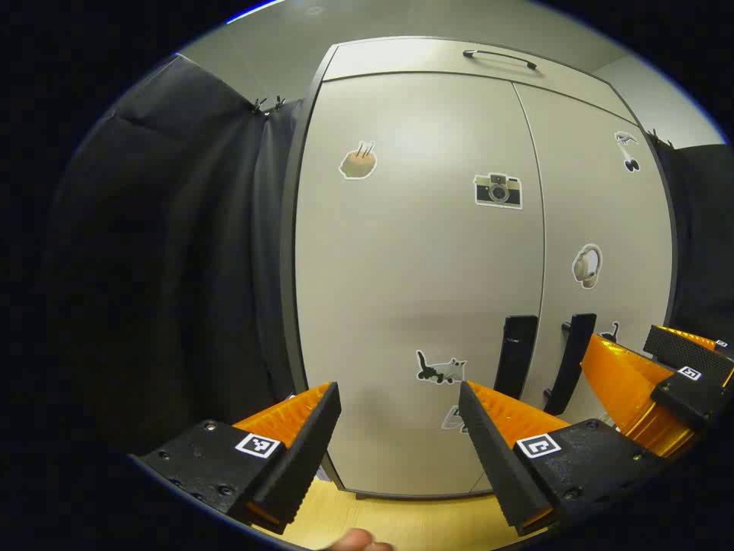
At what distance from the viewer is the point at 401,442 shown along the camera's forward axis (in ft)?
0.81

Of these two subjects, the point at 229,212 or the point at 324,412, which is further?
the point at 229,212

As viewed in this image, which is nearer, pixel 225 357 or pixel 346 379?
pixel 346 379

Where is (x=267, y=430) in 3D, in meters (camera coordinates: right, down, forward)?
(-0.047, 0.075, 0.080)

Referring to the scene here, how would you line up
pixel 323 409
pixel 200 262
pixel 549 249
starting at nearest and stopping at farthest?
pixel 323 409
pixel 549 249
pixel 200 262

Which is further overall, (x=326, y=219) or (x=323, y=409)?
(x=326, y=219)

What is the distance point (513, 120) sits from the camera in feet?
0.59

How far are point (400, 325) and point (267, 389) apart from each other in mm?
825

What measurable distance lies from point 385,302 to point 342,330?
5.5 cm

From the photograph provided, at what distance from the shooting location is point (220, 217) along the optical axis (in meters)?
0.63

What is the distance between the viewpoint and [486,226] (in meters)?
0.20

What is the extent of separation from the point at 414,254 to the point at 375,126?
0.525ft

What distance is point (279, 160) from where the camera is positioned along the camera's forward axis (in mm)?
736

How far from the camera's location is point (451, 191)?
20.3 centimetres

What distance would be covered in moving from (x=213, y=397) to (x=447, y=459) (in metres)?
0.67

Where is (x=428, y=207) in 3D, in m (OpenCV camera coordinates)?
(0.054, -0.071, 0.209)

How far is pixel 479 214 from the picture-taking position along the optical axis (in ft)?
0.65

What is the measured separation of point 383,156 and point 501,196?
122 millimetres

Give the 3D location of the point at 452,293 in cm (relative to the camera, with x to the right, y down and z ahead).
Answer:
(7.7, 1.9, 21.1)

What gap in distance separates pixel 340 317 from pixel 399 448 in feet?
0.73

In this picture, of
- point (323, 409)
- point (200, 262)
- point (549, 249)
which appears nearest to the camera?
point (323, 409)

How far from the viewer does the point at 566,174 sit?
17.3cm

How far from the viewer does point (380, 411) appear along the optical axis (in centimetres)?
24.2
